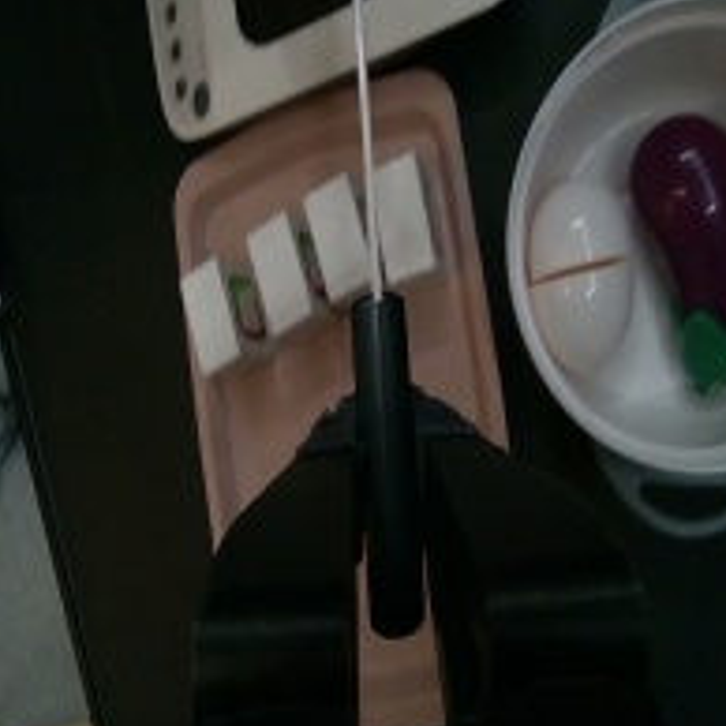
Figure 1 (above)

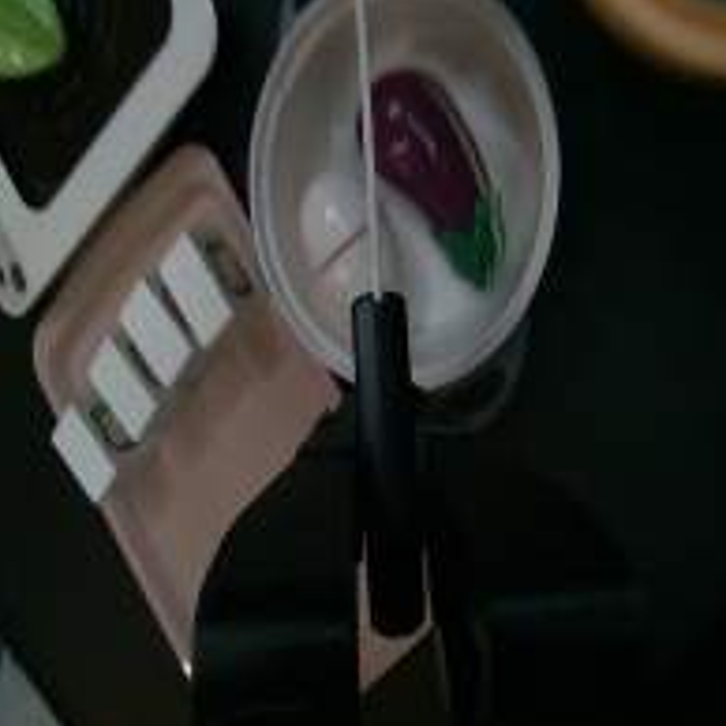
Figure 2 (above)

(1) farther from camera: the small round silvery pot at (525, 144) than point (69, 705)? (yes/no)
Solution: No
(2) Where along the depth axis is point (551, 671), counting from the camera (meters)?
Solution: 0.073 m
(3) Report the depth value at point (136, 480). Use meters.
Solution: 0.318 m
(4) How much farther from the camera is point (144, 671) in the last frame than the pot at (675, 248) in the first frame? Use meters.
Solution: 0.132 m
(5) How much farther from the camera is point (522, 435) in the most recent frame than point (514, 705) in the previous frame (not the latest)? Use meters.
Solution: 0.182 m
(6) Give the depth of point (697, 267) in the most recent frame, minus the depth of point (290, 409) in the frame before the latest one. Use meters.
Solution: -0.052 m
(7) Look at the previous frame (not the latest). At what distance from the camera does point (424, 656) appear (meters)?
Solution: 0.257 m
